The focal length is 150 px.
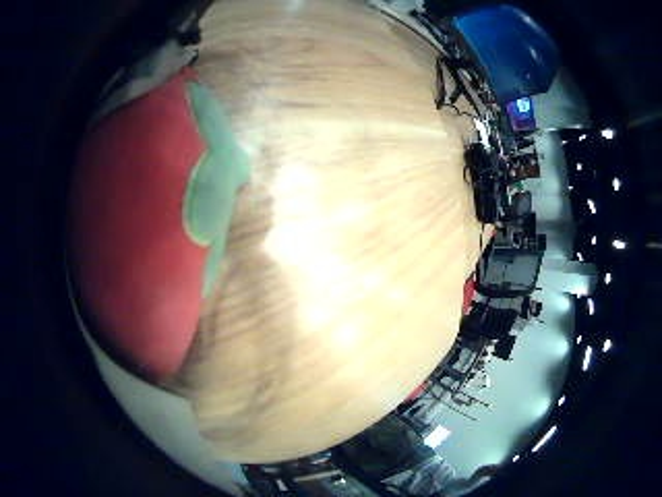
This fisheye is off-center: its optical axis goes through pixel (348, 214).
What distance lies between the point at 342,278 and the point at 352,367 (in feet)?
0.238

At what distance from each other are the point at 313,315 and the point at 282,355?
0.095 feet

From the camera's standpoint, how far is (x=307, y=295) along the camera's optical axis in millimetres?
68

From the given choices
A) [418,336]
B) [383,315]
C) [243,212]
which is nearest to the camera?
[243,212]

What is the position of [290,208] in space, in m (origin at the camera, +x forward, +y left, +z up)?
(0.063, 0.024, 0.008)

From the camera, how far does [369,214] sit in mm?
84

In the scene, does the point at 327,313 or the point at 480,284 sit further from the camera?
the point at 480,284

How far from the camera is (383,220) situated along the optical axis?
0.294 ft

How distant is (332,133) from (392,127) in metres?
0.049

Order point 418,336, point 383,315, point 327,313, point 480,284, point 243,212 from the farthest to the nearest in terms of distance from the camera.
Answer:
1. point 480,284
2. point 418,336
3. point 383,315
4. point 327,313
5. point 243,212

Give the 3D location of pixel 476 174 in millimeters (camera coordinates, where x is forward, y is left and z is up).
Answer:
(270, -292, 116)

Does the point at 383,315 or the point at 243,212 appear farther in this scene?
the point at 383,315

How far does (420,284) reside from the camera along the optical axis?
11.4 centimetres

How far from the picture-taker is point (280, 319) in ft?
0.202

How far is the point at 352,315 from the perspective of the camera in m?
0.081

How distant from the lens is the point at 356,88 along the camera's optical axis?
0.077 metres

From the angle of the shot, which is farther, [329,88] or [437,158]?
[437,158]

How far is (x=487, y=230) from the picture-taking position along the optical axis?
1.252ft

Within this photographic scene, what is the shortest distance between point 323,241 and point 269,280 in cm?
3.0

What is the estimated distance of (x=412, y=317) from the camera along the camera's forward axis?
112 mm

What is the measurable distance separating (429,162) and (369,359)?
16.2 centimetres

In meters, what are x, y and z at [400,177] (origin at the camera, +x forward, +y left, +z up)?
(0.096, -0.035, 0.033)
